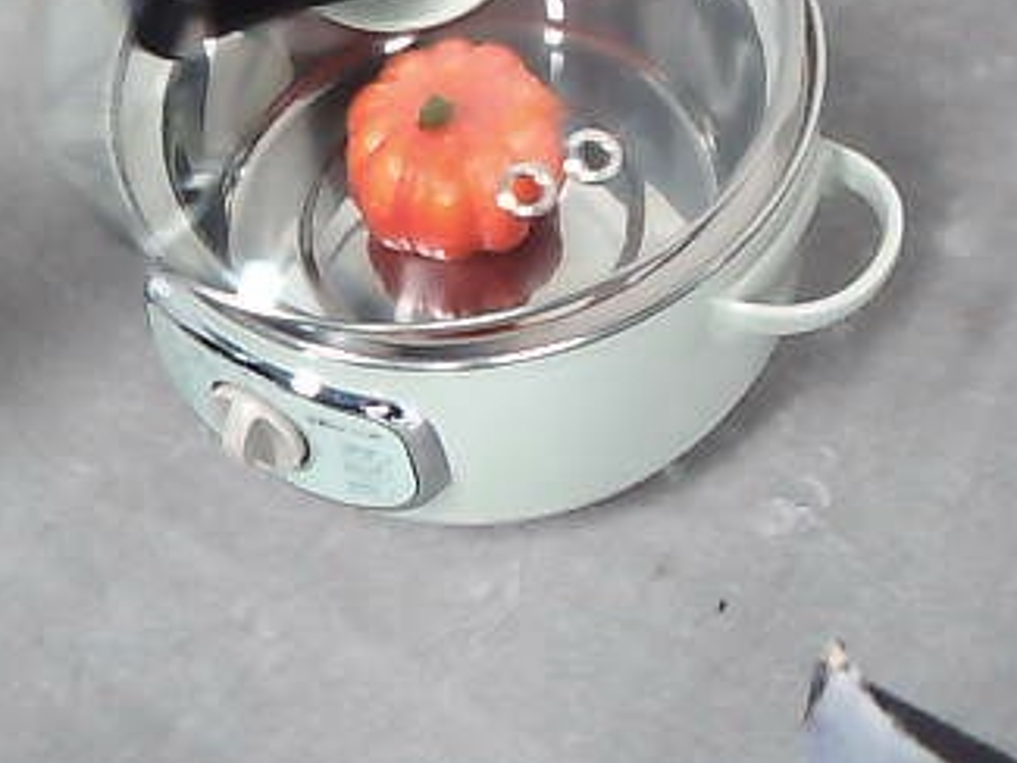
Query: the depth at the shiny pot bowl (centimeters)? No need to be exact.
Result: About 42cm.
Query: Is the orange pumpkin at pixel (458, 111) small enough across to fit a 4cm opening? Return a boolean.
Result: False
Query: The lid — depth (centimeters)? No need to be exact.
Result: About 55cm.
